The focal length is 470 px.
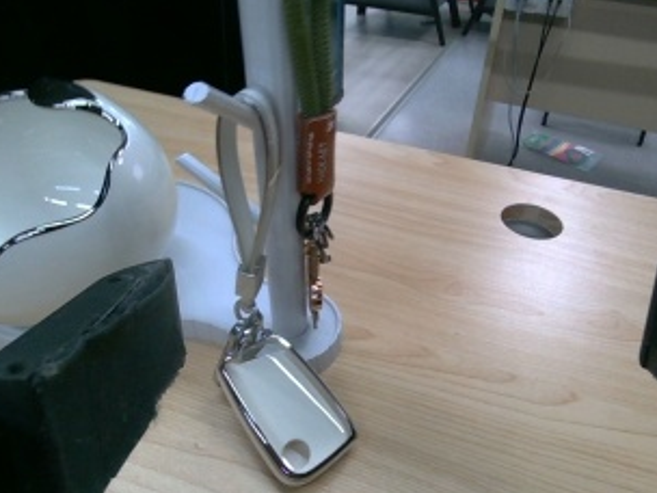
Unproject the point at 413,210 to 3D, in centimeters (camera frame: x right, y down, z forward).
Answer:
(7.0, -2.9, 37.9)

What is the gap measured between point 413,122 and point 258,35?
6.554ft

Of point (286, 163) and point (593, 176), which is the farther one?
point (593, 176)

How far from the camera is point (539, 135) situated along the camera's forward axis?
1963 millimetres

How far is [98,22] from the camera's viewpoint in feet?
3.935

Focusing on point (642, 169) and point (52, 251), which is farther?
point (642, 169)

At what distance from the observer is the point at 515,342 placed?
0.271m

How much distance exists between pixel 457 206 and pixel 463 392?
18.2 cm

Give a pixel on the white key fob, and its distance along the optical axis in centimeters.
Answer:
(284, 409), 21.9 centimeters

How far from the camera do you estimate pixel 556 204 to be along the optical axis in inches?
15.25

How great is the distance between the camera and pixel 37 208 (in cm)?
30.4

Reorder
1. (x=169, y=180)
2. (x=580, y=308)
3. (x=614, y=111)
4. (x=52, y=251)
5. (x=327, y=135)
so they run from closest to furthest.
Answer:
(x=327, y=135)
(x=52, y=251)
(x=169, y=180)
(x=580, y=308)
(x=614, y=111)

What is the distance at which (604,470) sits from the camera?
20.9cm

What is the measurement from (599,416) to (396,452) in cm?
11.0

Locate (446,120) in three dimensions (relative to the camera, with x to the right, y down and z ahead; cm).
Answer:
(53.5, -57.1, 208.3)

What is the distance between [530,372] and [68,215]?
29.0 cm

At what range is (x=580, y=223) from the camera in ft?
1.197

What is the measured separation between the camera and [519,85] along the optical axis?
1326 millimetres
